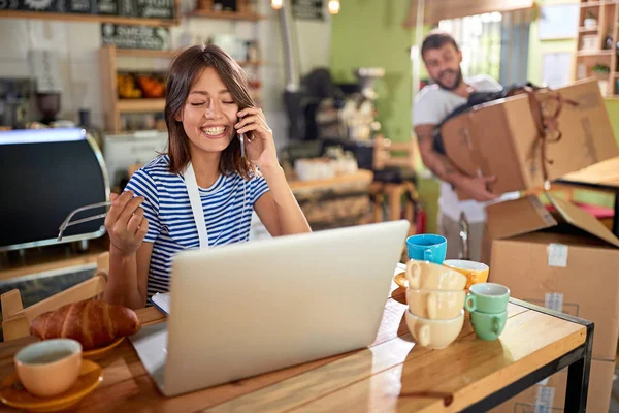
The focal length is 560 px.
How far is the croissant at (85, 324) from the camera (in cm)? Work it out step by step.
Endpoints: (35, 336), (134, 312)
Actual span ≈ 18.5 cm
Span in pixels = √((134 − 35)² + (336 − 312)²) = 102 px
Distance from the camera = focal length × actual span ÷ span in pixels = 560 × 18.5 ÷ 102 = 101.6 cm
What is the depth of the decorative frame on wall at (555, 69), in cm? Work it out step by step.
Endpoints: (556, 52), (556, 87)
Actual span ≈ 30.1 cm
Span in pixels = 87 − 52 = 35 px
Distance from the camera = focal length × actual span ÷ span in pixels = 560 × 30.1 ÷ 35 = 481.6 cm
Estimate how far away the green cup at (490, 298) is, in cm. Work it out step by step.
Endpoints: (465, 298), (509, 298)
Actual span ≈ 8.4 cm
Span in pixels = 509 − 465 = 44 px
Distance from the camera = focal length × actual span ÷ span in pixels = 560 × 8.4 ÷ 44 = 106.9 cm
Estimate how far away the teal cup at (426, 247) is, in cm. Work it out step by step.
Endpoints: (406, 249), (446, 249)
Actual span ≈ 9.4 cm
Span in pixels = 446 − 406 = 40 px
Distance from the camera = focal length × actual span ÷ span in pixels = 560 × 9.4 ÷ 40 = 131.6 cm
